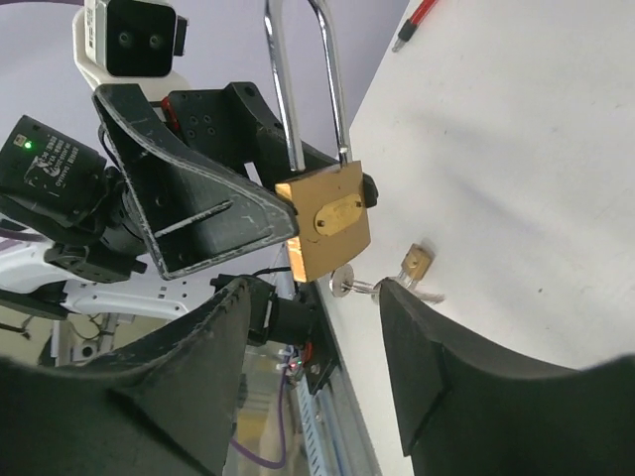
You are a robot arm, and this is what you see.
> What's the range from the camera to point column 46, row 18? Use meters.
approx. 0.568 meters
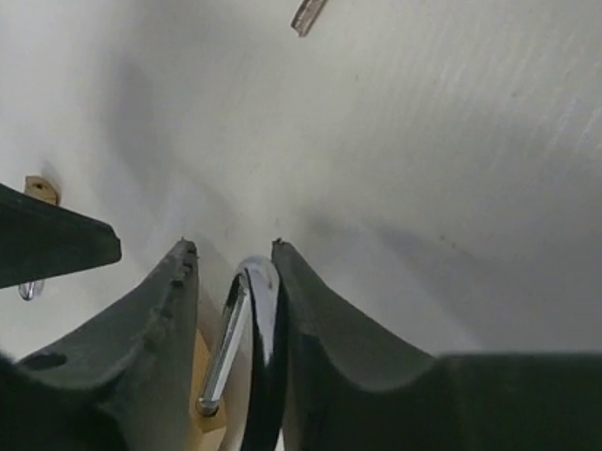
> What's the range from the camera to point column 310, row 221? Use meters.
approx. 0.172 meters
